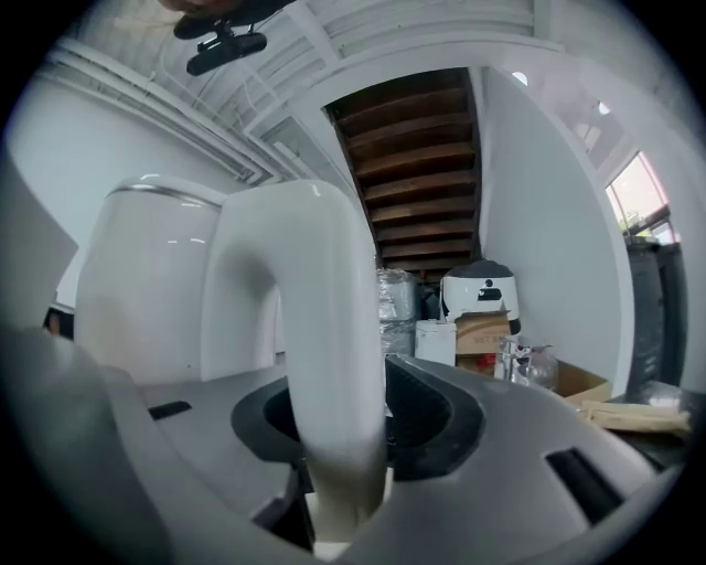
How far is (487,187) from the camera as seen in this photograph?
134.5 cm

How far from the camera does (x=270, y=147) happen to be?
1.400 meters

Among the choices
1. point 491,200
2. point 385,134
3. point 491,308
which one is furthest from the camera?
point 491,200

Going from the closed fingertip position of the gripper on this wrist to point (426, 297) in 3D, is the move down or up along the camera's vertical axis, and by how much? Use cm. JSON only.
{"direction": "down", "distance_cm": 17.2}

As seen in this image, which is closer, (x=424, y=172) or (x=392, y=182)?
(x=424, y=172)

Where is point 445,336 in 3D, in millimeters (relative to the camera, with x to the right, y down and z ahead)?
(479, 300, 799)

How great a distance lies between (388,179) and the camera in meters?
1.628

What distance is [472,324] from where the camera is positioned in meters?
0.777

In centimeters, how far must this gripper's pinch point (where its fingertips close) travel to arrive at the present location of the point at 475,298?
120.4

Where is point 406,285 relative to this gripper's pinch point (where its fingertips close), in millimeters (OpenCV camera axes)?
(439, -5, 1251)

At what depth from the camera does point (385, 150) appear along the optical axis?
140.0cm

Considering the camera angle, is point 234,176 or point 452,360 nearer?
point 452,360

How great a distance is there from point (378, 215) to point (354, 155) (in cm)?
72.4

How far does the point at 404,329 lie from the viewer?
1.268 metres

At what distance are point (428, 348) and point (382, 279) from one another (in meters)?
0.712

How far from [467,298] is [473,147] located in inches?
53.30

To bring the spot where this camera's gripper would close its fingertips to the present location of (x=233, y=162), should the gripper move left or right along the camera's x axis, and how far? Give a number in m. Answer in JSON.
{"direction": "left", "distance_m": 1.458}

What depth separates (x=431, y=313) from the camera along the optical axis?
1937mm

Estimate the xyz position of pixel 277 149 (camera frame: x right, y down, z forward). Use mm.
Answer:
(-841, -1417, 1450)

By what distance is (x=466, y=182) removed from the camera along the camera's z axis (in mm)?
1307

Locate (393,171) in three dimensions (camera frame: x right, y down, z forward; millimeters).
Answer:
(393, -1105, 1513)

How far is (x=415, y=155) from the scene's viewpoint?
1.323m

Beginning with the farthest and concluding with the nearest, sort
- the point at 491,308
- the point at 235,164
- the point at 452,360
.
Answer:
the point at 235,164
the point at 491,308
the point at 452,360

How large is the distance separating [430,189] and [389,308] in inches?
49.81

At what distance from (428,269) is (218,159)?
300.0cm

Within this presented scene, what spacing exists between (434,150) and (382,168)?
1.739 ft

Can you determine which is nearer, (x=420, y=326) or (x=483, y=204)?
(x=420, y=326)
